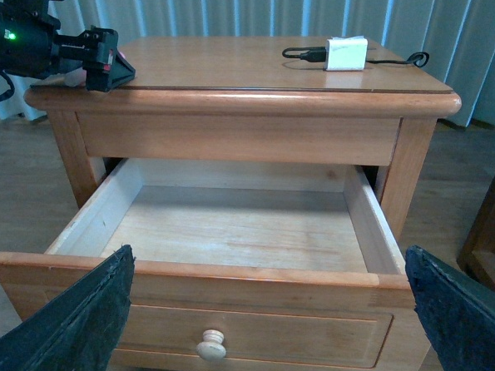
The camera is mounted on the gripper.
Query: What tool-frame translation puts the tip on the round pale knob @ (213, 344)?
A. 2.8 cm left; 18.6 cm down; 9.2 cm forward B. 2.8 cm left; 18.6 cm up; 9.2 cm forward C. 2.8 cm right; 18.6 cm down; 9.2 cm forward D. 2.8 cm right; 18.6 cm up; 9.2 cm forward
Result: A
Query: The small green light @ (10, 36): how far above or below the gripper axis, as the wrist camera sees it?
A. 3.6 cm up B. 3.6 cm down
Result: A
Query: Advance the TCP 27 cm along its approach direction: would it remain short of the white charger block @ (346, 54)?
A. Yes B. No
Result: A
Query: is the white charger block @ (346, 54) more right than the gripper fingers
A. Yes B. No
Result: A
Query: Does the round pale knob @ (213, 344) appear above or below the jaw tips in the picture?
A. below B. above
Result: A
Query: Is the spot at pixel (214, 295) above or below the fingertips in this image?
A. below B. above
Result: A
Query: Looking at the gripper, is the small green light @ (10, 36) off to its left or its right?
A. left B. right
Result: A
